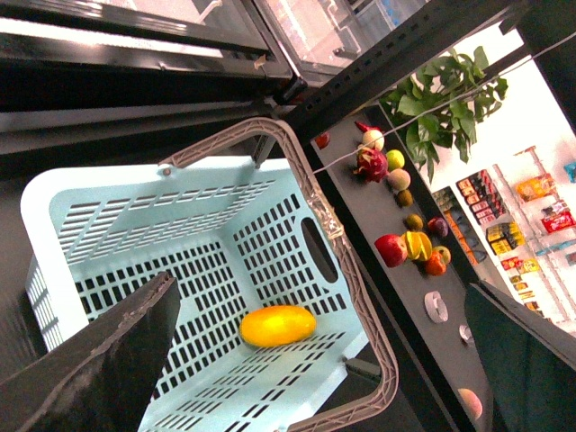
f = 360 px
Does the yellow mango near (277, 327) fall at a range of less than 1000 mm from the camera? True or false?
True.
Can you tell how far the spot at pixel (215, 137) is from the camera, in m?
Somewhere near 0.347 m.
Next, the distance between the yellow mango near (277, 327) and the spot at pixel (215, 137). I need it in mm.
My estimate is 329 mm.
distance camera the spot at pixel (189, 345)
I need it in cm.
I'd say 52.6 cm.
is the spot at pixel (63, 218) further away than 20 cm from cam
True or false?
True.
